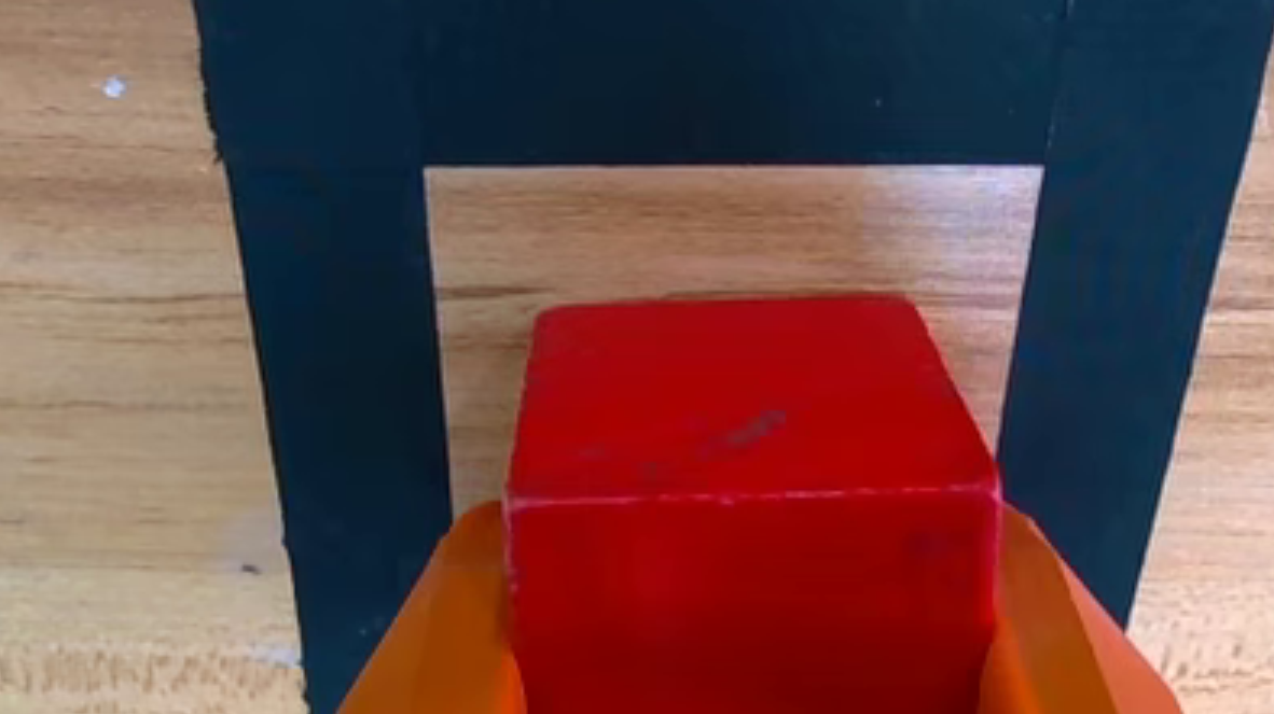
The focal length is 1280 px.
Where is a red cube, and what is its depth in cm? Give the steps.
Location: (755, 492)
Edges: (511, 584), (992, 570)
Size in pixels = sqrt((992 - 511)^2 + (584 - 570)^2) = 481 px
Physical size: about 4.1 cm
Depth = focal length * physical size / size in pixels = 1280 * 4.1 / 481 = 10.9 cm
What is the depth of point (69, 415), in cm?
14.2
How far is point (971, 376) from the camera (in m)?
0.139
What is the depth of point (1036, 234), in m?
0.131
